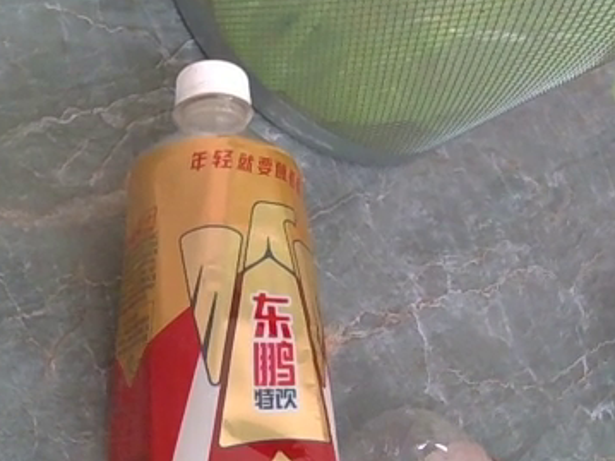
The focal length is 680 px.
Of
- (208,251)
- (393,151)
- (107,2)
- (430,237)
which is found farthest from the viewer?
(430,237)

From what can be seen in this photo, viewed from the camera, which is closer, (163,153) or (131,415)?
(131,415)

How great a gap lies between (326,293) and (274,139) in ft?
0.261

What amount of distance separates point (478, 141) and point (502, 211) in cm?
4.8

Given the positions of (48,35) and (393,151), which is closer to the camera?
(48,35)

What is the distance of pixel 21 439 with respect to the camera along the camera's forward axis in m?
0.215

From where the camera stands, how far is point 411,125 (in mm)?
325

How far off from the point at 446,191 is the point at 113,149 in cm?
20.2

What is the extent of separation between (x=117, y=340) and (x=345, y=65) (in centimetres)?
15.1

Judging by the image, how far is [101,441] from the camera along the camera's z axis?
0.758ft

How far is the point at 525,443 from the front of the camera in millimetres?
361

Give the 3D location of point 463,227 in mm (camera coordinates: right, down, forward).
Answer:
(89, -2, 394)

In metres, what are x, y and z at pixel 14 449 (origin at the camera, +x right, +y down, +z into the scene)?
(-0.095, 0.071, 0.213)

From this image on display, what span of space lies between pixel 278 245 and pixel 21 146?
0.109 m

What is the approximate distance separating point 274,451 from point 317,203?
0.513ft

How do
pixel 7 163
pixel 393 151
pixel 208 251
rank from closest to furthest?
1. pixel 208 251
2. pixel 7 163
3. pixel 393 151

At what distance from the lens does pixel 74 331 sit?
0.782 feet

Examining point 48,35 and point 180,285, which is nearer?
point 180,285

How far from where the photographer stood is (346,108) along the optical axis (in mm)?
316

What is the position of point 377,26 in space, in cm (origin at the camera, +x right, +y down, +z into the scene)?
(2.8, -8.1, 27.0)

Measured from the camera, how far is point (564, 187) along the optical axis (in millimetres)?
477

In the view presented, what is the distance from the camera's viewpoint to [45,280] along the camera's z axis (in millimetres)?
238

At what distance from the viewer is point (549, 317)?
41.2 centimetres
